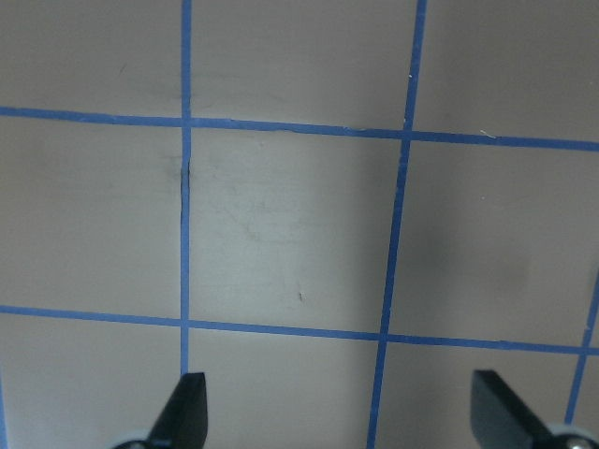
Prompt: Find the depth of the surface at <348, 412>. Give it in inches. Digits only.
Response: 21.3

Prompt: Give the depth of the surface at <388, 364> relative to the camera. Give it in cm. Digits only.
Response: 52.6

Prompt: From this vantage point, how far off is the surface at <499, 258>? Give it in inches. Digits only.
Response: 19.5

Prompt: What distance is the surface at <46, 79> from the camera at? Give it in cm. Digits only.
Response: 46.8

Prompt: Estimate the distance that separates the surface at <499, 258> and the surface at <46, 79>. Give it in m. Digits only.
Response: 0.541

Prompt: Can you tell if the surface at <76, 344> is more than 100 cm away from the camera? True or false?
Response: false

